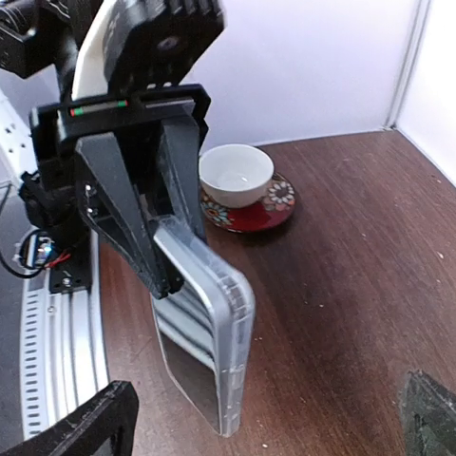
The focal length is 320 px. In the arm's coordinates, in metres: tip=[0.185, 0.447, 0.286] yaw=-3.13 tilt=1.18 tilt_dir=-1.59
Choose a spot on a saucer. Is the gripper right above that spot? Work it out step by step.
Saucer: pixel (274, 208)
Spot straight below the gripper: (255, 452)
Offset right in the image ≈ 0.028 m
Offset up in the image ≈ 0.357 m
Image right, in the arm's axes = (cos(yaw), sin(yaw)) = (cos(-3.13), sin(-3.13)) = (-1.000, -0.012)
Image up, in the arm's axes = (-sin(yaw), cos(yaw)) = (0.012, -1.000)
Move = offset right × image right + offset up × image up = 0.028 × (-1.000, -0.012) + 0.357 × (0.012, -1.000) = (-0.024, -0.357) m
Goal = tip + move = (0.185, 0.447) + (-0.024, -0.357) = (0.161, 0.090) m
Length of the move = √((-0.024)² + (-0.357)²) = 0.358 m
Lined up (within 0.02 m)? 0.358 ≥ 0.02, so no
